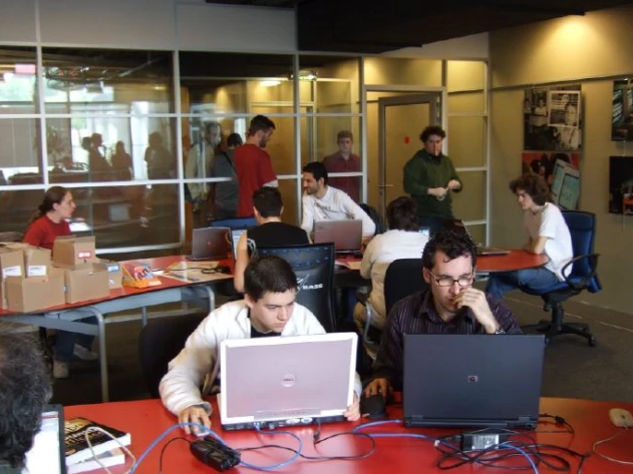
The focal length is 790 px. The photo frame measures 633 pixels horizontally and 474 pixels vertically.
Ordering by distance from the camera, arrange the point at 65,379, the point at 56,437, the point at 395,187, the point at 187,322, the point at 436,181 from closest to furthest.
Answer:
the point at 56,437 < the point at 187,322 < the point at 65,379 < the point at 436,181 < the point at 395,187

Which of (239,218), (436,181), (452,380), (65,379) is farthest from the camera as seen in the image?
(436,181)

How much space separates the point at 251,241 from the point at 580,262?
9.17 ft

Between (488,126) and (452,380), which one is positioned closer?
(452,380)

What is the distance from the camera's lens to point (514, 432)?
2225 millimetres

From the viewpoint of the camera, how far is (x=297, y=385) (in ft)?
7.40

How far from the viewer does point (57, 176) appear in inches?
267

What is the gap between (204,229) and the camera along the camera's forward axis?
18.7 ft

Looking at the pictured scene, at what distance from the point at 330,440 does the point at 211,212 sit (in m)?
5.35

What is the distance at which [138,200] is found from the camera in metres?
7.16

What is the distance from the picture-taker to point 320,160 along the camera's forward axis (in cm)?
801

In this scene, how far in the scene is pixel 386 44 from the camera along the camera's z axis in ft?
24.3

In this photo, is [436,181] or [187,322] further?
[436,181]

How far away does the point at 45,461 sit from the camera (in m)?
1.70

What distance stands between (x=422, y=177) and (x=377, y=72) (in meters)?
1.42

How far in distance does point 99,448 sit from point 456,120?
24.1 ft

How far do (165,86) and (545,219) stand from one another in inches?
141

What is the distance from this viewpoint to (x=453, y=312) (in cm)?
281

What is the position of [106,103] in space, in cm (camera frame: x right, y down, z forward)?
(-185, -118, 693)

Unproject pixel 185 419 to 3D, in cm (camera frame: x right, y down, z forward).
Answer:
(-40, 55, 236)

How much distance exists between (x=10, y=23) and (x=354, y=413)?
17.5 ft

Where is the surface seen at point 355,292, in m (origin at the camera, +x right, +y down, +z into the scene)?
(0.27, 0.38, 5.39)

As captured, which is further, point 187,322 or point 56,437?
point 187,322
